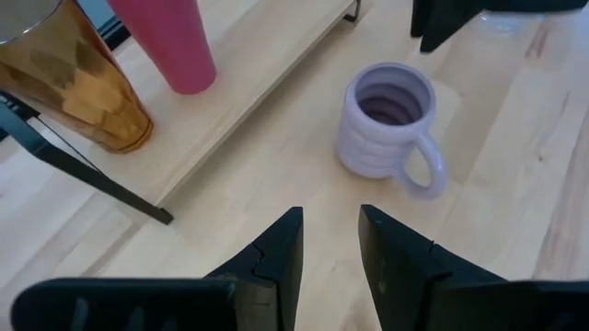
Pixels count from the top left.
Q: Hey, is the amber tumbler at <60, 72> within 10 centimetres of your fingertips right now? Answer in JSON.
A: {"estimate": false}
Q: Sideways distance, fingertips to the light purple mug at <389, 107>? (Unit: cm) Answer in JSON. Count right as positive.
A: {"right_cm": 8.9}
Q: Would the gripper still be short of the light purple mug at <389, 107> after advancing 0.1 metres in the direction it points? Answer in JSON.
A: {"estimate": true}
